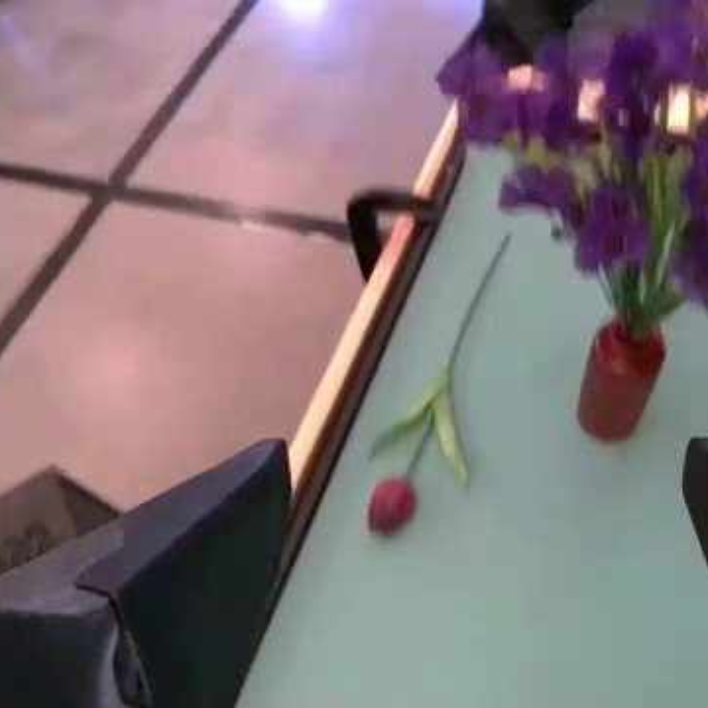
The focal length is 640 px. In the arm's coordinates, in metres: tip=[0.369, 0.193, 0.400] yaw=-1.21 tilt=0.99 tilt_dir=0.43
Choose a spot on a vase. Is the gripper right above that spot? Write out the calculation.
Vase: pixel (620, 384)
Spot straight below the gripper: below the picture
Offset right in the picture: about 0.094 m
Offset up in the picture: about 0.205 m
Picture right, in the arm's axes = (cos(yaw), sin(yaw)) = (cos(-1.21), sin(-1.21)) = (0.353, -0.936)
Picture up, in the arm's axes = (-sin(yaw), cos(yaw)) = (0.936, 0.353)
Move = offset right * picture right + offset up * picture up = 0.094 * (0.353, -0.936) + 0.205 * (0.936, 0.353) = (0.225, -0.016) m
New position = tip + move = (0.369, 0.193) + (0.225, -0.016) = (0.594, 0.177) m
Distance to move = sqrt(0.225^2 + (-0.016)^2) = 0.226 m
Lined up (within 0.02 m)? 0.226 >= 0.02, so no
